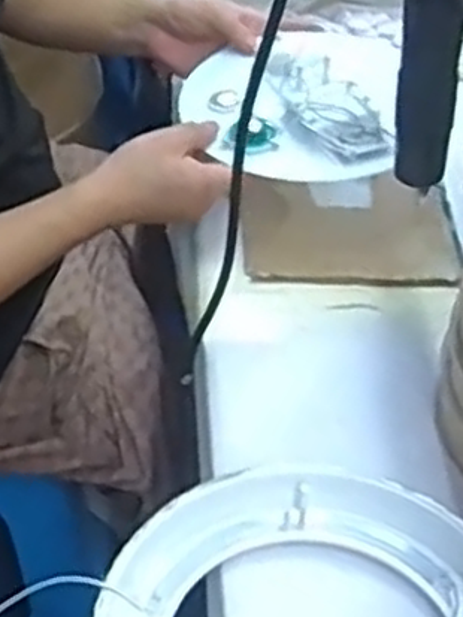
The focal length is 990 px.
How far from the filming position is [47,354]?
2.774 feet

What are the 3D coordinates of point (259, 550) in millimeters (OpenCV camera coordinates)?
(15, 135, 557)

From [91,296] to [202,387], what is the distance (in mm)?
256

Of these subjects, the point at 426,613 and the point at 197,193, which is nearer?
the point at 426,613

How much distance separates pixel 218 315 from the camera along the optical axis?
0.696 metres

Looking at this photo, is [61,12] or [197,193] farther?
[61,12]

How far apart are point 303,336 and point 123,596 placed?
0.258 meters

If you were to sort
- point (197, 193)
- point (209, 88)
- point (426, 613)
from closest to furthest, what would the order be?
point (426, 613)
point (197, 193)
point (209, 88)

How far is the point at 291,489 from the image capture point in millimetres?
564

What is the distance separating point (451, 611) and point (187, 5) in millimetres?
540

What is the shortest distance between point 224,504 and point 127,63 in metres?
1.097

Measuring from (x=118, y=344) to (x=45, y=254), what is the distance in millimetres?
205

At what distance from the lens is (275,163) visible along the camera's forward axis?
2.465 feet

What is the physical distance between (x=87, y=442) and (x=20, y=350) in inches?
3.94

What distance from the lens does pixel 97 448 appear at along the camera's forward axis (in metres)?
0.859

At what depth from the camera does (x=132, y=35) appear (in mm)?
859

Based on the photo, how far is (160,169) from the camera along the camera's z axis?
70.9 centimetres

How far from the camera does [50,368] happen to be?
2.778ft

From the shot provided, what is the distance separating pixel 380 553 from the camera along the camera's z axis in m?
0.553

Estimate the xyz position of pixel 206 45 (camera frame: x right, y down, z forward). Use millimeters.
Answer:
(-21, -220, 822)

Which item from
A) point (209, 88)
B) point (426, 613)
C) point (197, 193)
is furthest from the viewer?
point (209, 88)

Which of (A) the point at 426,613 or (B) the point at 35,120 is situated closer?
(A) the point at 426,613

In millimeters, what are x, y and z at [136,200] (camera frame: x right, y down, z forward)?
(-68, -77, 698)
